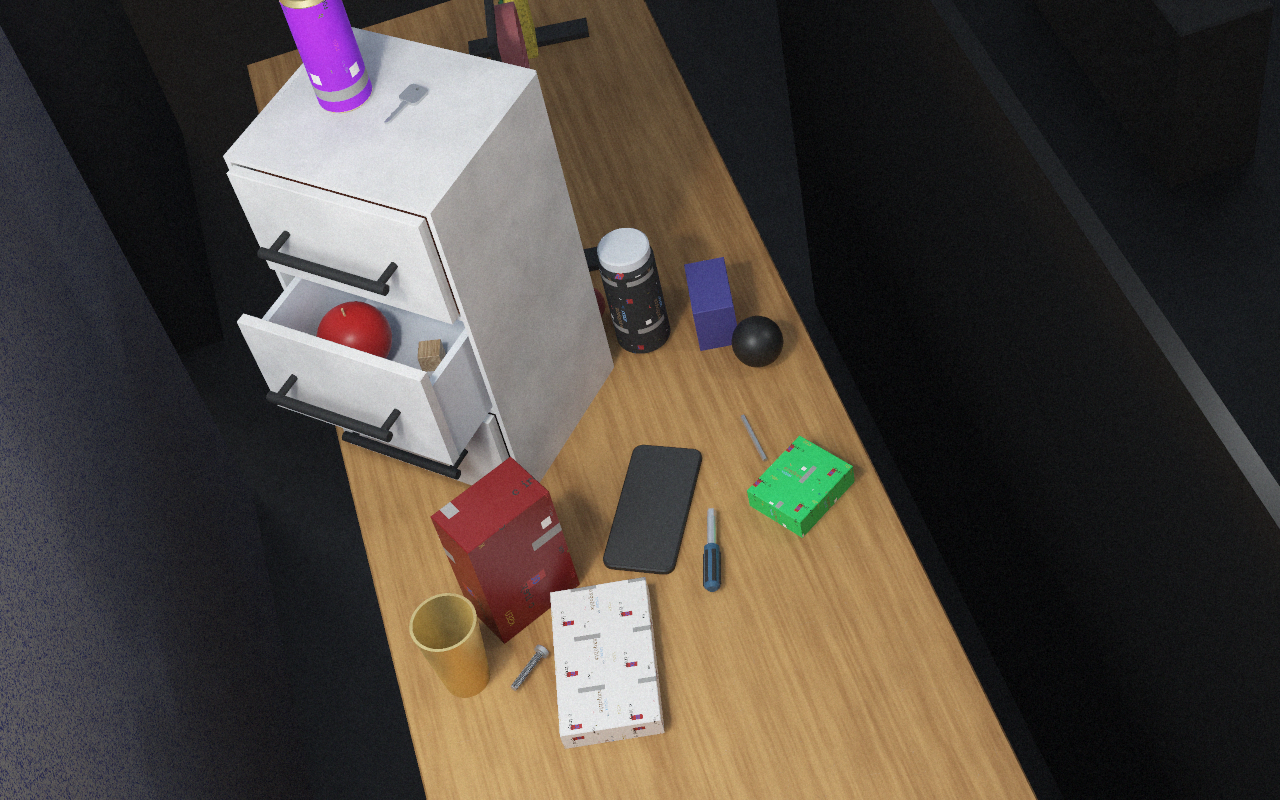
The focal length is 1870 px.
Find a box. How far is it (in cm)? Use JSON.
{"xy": [801, 486], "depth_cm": 190.7}
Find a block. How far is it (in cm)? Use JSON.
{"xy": [430, 354], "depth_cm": 190.5}
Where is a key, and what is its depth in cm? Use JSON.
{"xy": [407, 99], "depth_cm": 175.6}
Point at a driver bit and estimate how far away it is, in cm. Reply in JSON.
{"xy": [754, 438], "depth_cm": 198.5}
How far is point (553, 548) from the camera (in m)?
1.842
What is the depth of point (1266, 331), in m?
3.049
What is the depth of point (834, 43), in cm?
245.6
